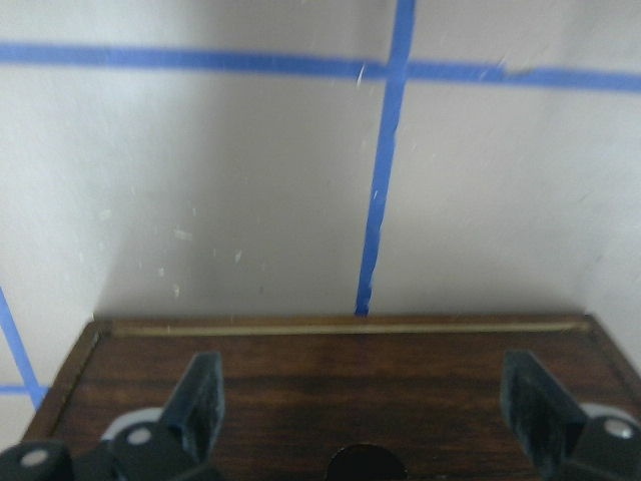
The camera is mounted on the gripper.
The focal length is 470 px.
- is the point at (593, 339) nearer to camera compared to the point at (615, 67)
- no
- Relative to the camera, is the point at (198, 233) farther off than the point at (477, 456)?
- yes
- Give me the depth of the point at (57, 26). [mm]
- I'd say 223 millimetres.
